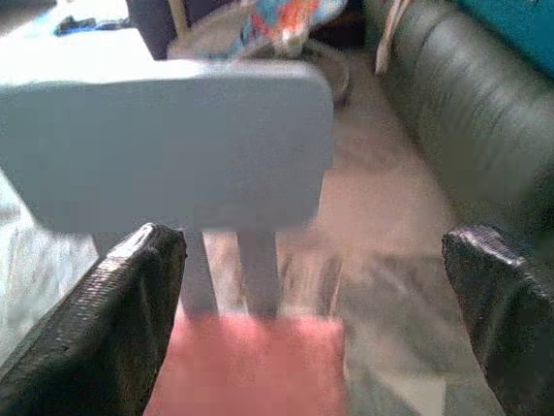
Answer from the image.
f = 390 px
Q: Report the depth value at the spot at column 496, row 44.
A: Looks like 800 mm.
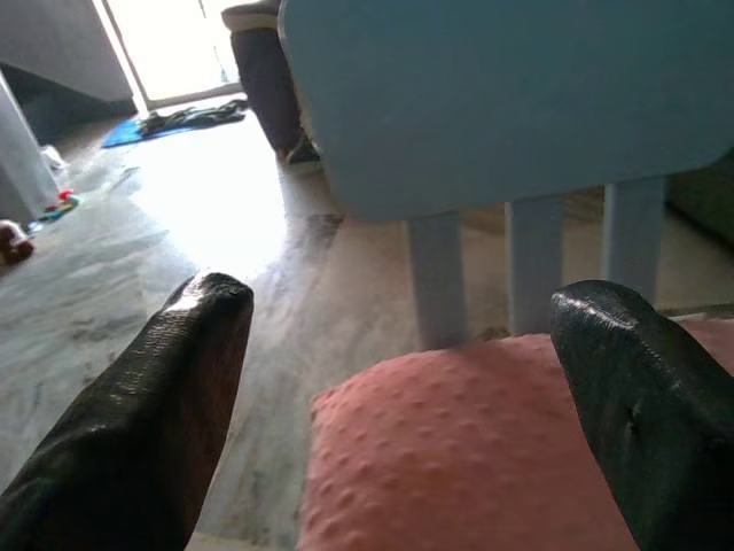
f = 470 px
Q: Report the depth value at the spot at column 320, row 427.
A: Looks like 378 mm.
